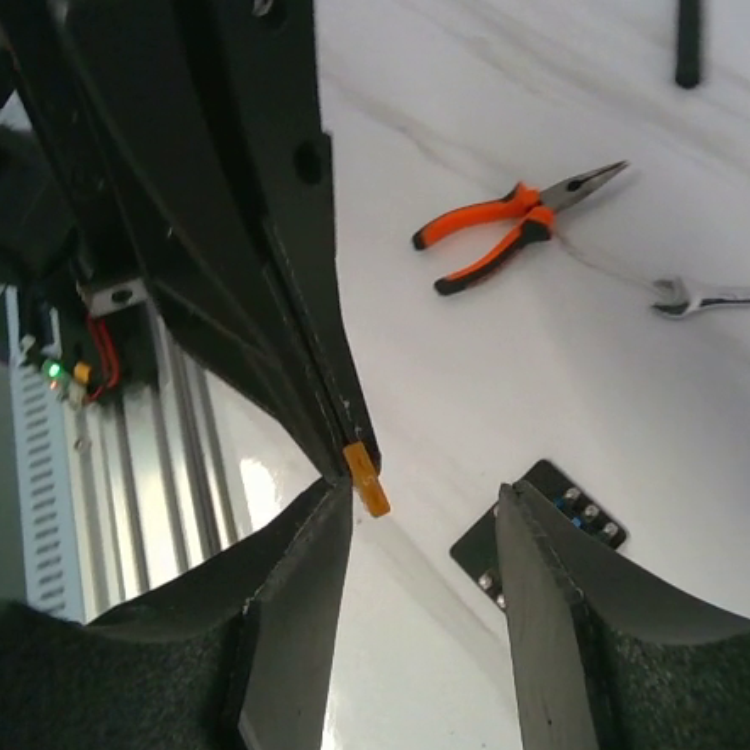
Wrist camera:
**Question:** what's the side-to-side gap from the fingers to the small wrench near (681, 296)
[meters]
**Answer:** 0.167 meters right

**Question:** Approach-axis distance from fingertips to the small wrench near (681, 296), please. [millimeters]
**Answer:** 257 millimeters

